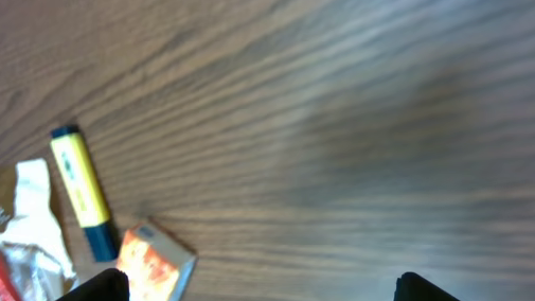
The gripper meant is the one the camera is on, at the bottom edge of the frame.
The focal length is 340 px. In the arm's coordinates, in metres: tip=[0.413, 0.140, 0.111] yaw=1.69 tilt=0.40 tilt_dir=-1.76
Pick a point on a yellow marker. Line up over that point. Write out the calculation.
Yellow marker: at (68, 144)
Spot straight below the gripper: (340, 166)
Gap right in the image ≈ -0.208 m
Gap up in the image ≈ -0.007 m (measured in the arm's xy plane; from this camera angle, the point appears above the landing spot)
Image right, in the arm's axes = (cos(yaw), sin(yaw)) = (cos(1.69), sin(1.69)) = (-0.119, 0.993)
Image up, in the arm's axes = (-sin(yaw), cos(yaw)) = (-0.993, -0.119)
Move = gap right × image right + gap up × image up = -0.208 × (-0.119, 0.993) + (-0.007) × (-0.993, -0.119) = (0.032, -0.206) m
New position = tip + move = (0.413, 0.140) + (0.032, -0.206) = (0.445, -0.066) m
Length of the move = √(0.032² + (-0.206)²) = 0.208 m
Already lined up (within 0.02 m)? 0.208 ≥ 0.02, so no
